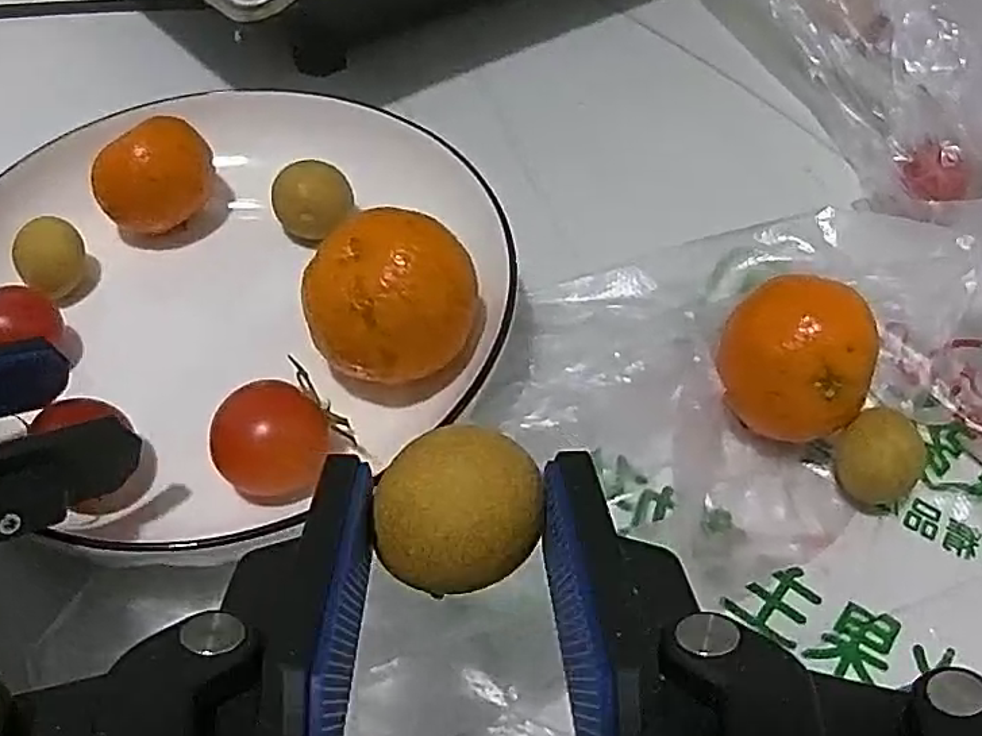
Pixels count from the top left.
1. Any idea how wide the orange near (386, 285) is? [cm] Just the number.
4.3
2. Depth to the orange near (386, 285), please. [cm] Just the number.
19.6
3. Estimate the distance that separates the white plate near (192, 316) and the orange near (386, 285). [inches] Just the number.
3.0
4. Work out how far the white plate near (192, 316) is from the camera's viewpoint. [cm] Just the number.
23.8
